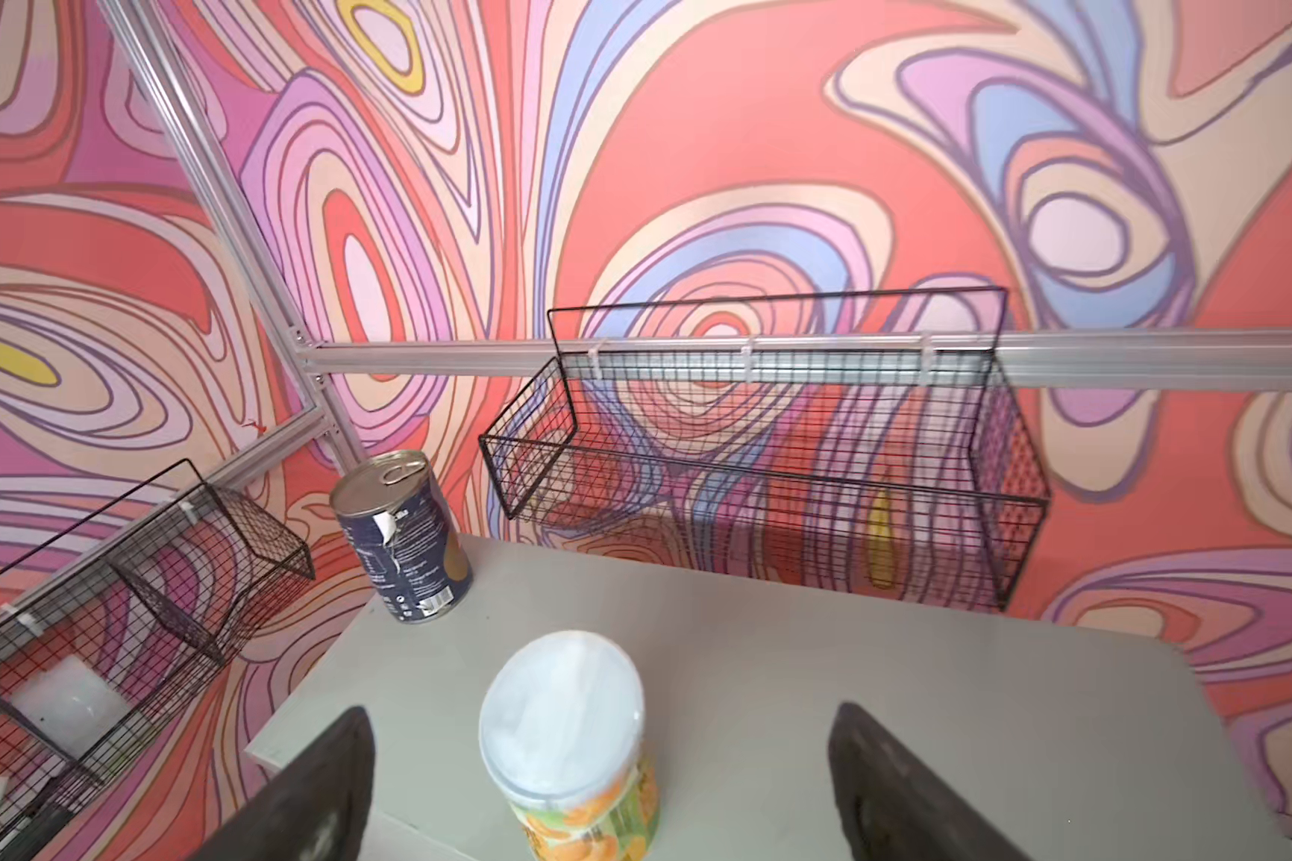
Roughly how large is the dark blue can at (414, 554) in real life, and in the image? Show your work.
Actual size ≈ 12.4 cm
Edges: (369, 462), (442, 612)
Apparent size = √((442 - 369)² + (612 - 462)²) = 167 px
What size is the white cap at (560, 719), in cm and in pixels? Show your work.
Actual size ≈ 7.4 cm
Edges: (480, 719), (643, 719)
Apparent size = 643 - 480 = 163 px
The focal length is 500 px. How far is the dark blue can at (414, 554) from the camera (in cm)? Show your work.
Depth = focal length · actual size / apparent size = 500 · 12.4 / 167 = 37.1 cm
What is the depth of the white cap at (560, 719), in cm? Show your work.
Depth = focal length · actual size / apparent size = 500 · 7.4 / 163 = 22.7 cm
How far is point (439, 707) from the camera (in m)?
0.34
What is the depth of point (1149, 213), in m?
0.33
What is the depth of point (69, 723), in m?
0.42
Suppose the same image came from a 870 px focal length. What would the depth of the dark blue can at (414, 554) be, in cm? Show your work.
Depth = focal length · actual size / apparent size = 870 · 12.4 / 167 = 64.6 cm
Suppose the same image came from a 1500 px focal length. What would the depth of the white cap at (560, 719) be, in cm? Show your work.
Depth = focal length · actual size / apparent size = 1500 · 7.4 / 163 = 68.1 cm
